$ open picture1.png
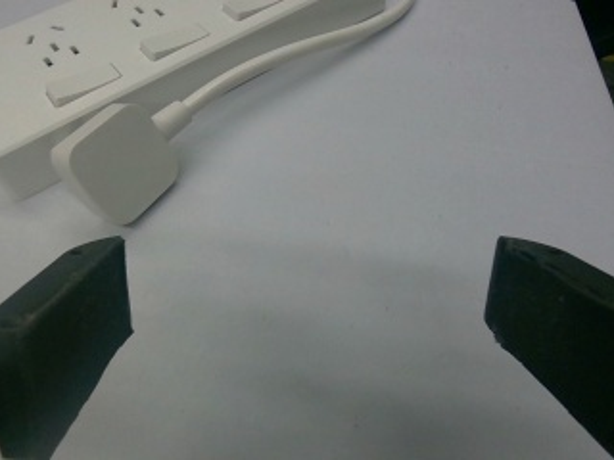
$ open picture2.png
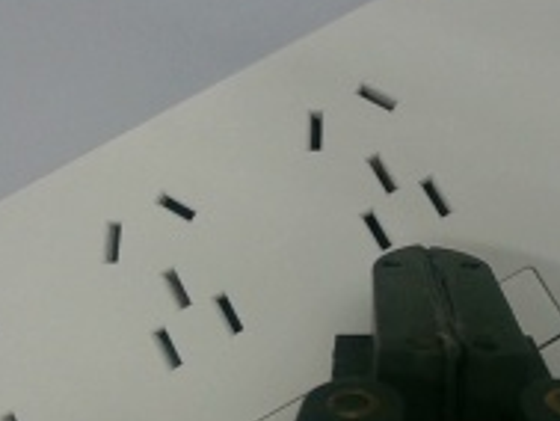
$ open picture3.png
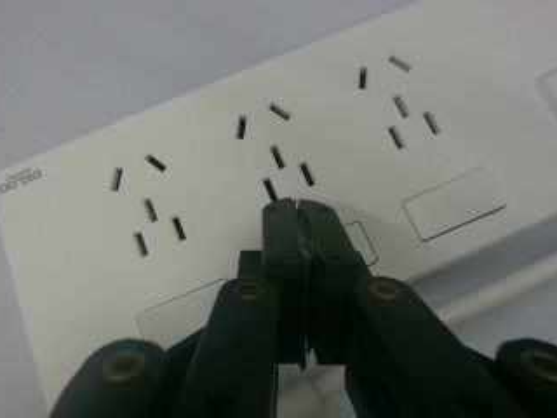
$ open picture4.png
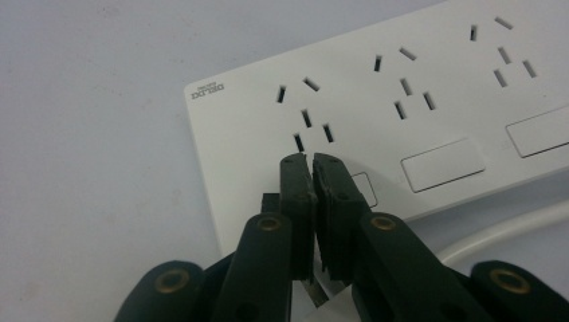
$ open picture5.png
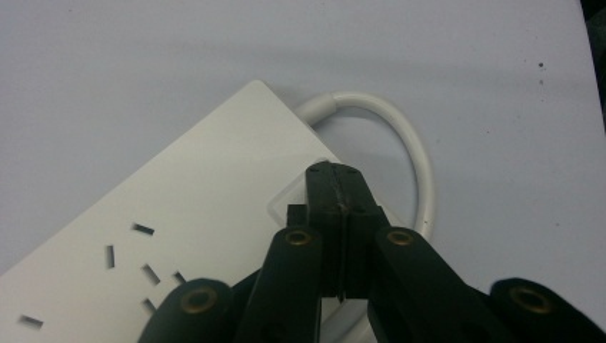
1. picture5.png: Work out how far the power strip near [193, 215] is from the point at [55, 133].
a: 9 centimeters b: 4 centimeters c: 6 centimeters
a
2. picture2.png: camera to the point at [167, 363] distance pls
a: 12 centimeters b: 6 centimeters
a
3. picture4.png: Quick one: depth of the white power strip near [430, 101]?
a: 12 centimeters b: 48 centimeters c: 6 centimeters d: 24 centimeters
a
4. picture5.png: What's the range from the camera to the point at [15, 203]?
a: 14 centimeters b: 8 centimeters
a
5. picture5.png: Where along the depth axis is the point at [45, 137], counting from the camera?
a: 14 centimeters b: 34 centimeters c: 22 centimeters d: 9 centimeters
a
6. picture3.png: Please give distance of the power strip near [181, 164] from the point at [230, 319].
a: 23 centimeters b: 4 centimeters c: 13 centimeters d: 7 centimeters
d
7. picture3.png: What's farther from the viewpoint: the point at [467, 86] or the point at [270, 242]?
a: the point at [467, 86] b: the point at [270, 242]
a
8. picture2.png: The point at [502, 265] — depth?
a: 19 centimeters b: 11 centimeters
b
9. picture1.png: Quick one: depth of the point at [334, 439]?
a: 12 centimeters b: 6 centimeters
a
